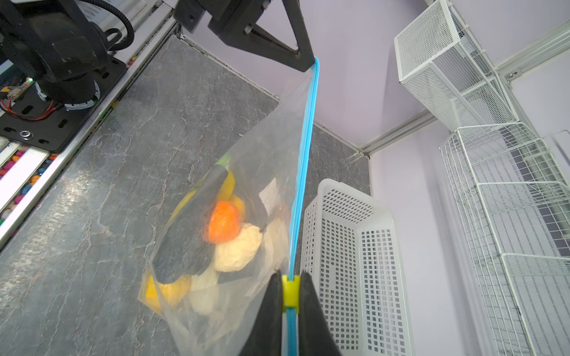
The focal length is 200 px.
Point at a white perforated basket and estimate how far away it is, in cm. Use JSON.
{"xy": [450, 93], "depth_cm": 39.8}
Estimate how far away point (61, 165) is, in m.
0.295
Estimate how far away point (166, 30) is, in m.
0.474
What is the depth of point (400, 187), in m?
0.646
